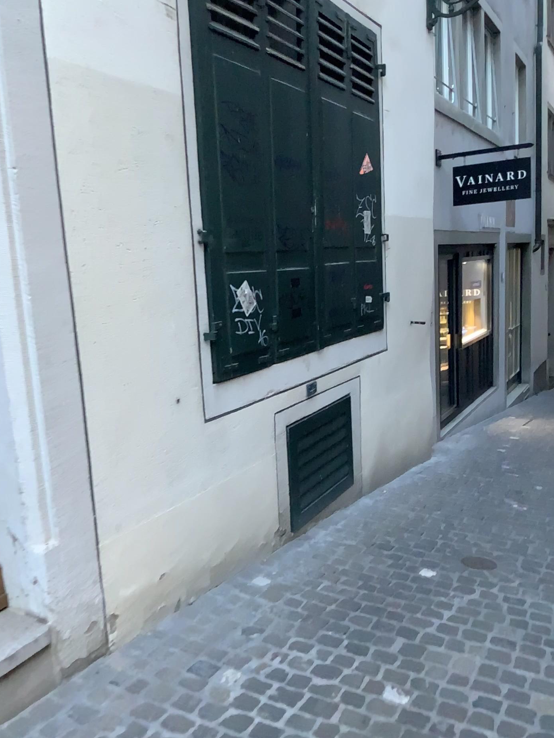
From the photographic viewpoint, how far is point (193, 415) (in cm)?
280

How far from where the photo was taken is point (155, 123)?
248cm

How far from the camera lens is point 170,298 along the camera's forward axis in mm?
2625

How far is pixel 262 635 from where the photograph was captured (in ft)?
8.37

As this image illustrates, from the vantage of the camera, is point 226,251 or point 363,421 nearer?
point 226,251

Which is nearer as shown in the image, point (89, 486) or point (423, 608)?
point (89, 486)

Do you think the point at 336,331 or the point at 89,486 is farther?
the point at 336,331

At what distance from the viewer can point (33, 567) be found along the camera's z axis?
2126 mm

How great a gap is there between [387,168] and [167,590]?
10.9 feet

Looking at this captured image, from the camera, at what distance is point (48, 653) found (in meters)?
2.14

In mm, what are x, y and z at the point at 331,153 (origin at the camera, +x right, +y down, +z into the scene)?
(322, -1284, 3788)

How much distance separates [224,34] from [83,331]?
1.56 m

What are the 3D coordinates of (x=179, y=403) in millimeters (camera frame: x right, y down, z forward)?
(-413, 145, 2703)

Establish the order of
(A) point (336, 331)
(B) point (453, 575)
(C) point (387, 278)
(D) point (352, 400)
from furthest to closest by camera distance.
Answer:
(C) point (387, 278), (D) point (352, 400), (A) point (336, 331), (B) point (453, 575)

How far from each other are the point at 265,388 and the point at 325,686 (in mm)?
1483

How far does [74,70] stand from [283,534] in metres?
2.52

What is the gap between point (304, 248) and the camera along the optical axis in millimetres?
3550

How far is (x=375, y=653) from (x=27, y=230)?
197 cm

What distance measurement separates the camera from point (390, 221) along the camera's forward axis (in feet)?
15.4

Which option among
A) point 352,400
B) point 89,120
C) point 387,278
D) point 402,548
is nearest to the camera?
point 89,120

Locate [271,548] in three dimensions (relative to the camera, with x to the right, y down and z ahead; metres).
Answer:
(-0.03, 0.97, 3.45)

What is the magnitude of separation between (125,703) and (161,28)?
245 cm

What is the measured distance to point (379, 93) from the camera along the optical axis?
14.6ft
